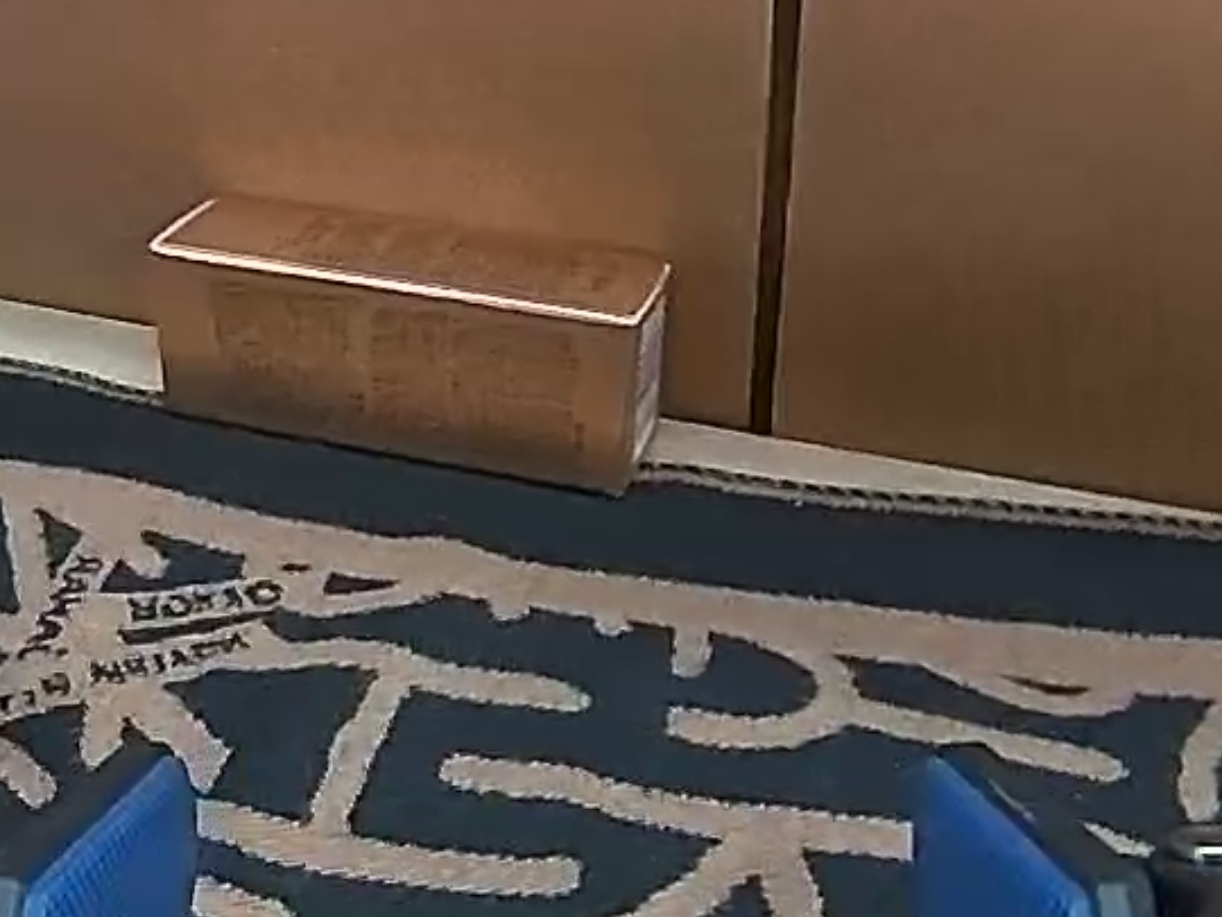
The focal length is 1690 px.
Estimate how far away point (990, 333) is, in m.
0.258
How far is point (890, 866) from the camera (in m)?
0.187
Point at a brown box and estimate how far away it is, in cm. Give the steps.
Position in the image: (412, 336)
Edges: (386, 449), (421, 223)
Size in the image = sqrt((421 - 386)^2 + (449 - 223)^2) = 229 px
Real size ≈ 3.6 cm
Depth = focal length * real size / size in the image = 1690 * 3.6 / 229 = 26.6 cm
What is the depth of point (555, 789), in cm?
19.9
